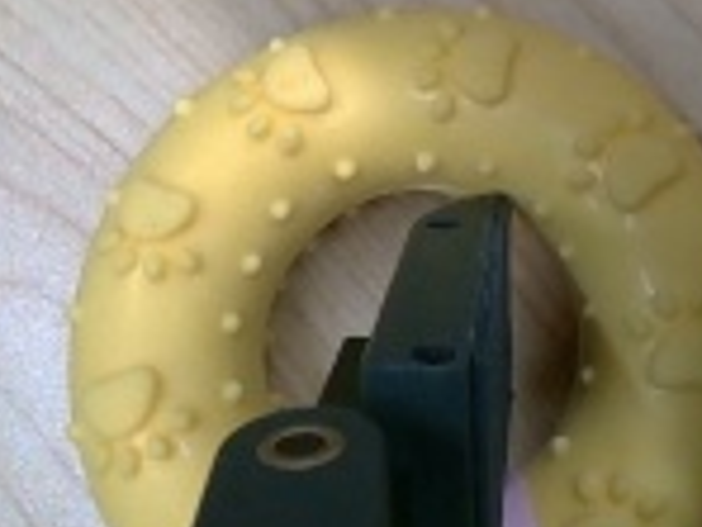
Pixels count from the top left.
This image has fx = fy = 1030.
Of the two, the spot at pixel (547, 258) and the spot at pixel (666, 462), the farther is the spot at pixel (547, 258).
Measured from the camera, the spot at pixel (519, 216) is 9.9 centimeters away.
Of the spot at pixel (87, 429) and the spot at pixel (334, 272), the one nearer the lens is the spot at pixel (87, 429).
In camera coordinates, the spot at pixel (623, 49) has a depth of 11.6 centimeters.
